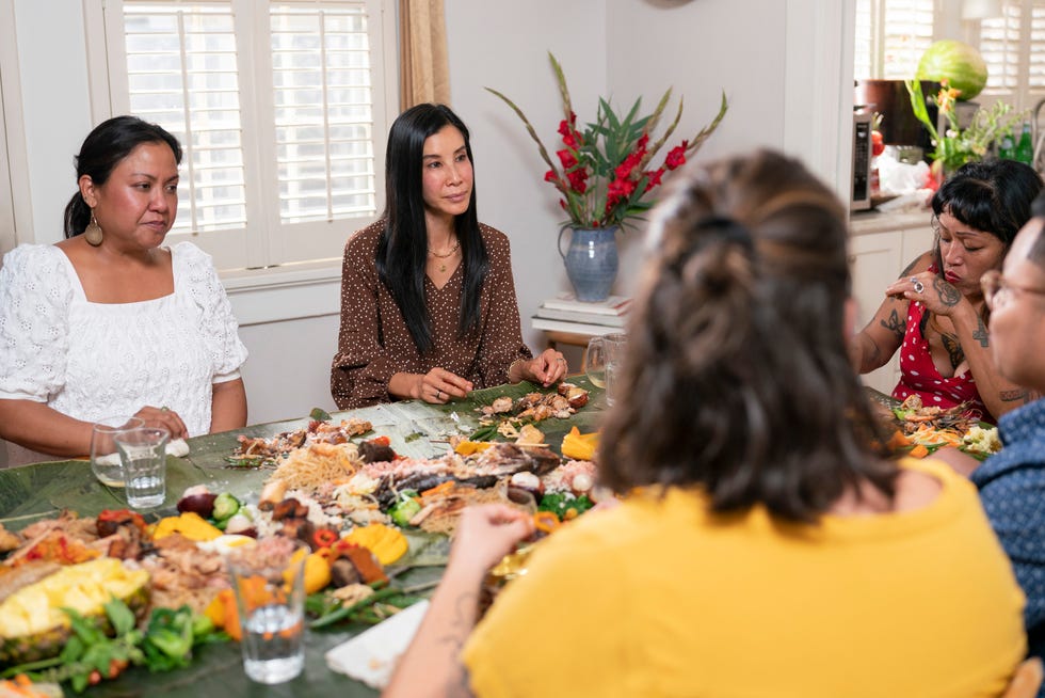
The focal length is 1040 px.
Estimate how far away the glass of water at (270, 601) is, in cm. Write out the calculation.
Opposite edges: (262, 540), (285, 683)
True size ≈ 18.2 cm
Apparent size = √((285 − 262)² + (683 − 540)²) = 145 px
Distance from the camera = focal length × true size ÷ apparent size = 1040 × 18.2 ÷ 145 = 130.5 cm
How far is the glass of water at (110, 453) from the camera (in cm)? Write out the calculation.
Opposite edges: (133, 416), (109, 487)
True size ≈ 13.7 cm
Apparent size = √((133 − 109)² + (487 − 416)²) = 75 px
Distance from the camera = focal length × true size ÷ apparent size = 1040 × 13.7 ÷ 75 = 190.0 cm
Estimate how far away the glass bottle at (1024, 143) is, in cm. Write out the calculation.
Opposite edges: (1030, 123), (1018, 161)
True size ≈ 19.3 cm
Apparent size = √((1030 − 1018)² + (161 − 123)²) = 40 px
Distance from the camera = focal length × true size ÷ apparent size = 1040 × 19.3 ÷ 40 = 501.8 cm
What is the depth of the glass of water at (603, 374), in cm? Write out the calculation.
Opposite edges: (617, 333), (606, 405)
True size ≈ 16.1 cm
Apparent size = √((617 − 606)² + (405 − 333)²) = 73 px
Distance from the camera = focal length × true size ÷ apparent size = 1040 × 16.1 ÷ 73 = 229.4 cm
